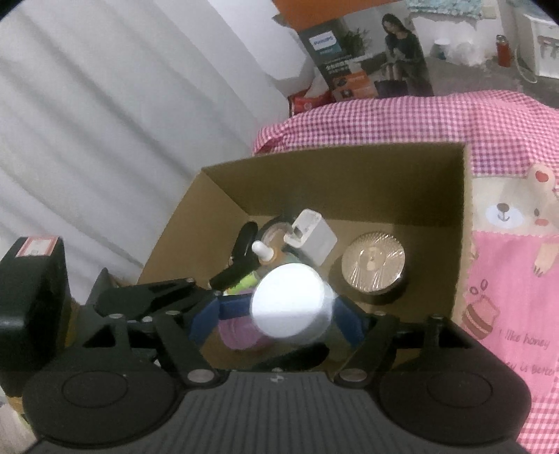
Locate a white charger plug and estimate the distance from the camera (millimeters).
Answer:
(311,234), 262 millimeters

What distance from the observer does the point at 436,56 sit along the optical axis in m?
0.965

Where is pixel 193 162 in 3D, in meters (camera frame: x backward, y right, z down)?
(-1.154, -0.408, -0.349)

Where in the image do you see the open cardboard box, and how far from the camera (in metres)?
(349, 181), 0.238 metres

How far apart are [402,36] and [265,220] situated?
0.852 metres

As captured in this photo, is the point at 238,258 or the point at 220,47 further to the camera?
the point at 220,47

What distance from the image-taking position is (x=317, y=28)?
699 millimetres

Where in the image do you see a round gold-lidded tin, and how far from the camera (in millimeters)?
(373, 262), 214 millimeters

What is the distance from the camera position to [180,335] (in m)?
0.075

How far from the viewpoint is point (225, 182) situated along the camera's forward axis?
339 mm

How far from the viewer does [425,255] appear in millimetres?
230

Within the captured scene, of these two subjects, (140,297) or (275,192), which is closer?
(140,297)

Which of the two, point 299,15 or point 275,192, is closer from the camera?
point 275,192

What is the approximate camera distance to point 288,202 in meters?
0.322

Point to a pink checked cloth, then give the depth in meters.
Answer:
(384, 118), 0.326 meters

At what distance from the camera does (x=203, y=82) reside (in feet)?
3.390

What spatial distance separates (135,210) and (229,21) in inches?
37.61

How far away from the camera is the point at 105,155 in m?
0.859

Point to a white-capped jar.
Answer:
[289, 303]

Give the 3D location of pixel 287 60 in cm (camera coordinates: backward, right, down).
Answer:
(-118.3, 4.5, -95.4)

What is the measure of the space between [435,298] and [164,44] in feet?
4.290

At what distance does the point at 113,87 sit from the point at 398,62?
1.133 metres
